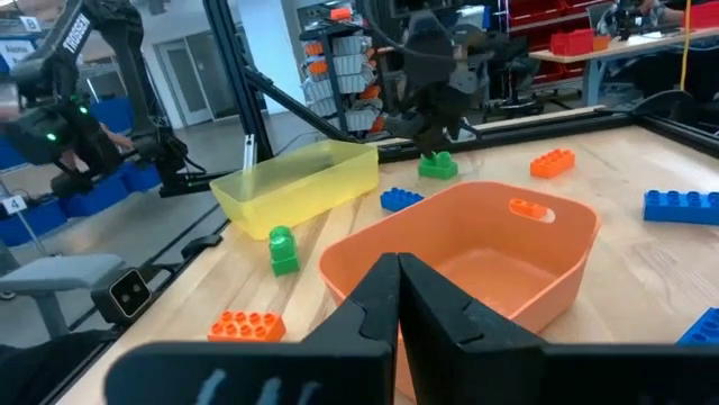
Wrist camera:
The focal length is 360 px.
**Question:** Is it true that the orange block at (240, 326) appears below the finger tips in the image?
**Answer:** Yes.

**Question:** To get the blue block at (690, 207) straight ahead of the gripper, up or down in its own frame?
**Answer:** Down.

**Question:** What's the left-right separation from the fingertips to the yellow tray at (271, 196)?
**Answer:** 5.5 in left.

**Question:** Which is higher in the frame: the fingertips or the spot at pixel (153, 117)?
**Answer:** The spot at pixel (153, 117).

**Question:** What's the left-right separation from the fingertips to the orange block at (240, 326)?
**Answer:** 4.8 in left.

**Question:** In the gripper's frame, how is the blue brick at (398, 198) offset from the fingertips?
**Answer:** 1.7 in right, 4.7 in down, 15.5 in forward.

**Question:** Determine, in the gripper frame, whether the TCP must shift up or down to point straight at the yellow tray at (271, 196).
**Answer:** Down.

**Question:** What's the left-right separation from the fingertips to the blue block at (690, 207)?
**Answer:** 12.5 in right.

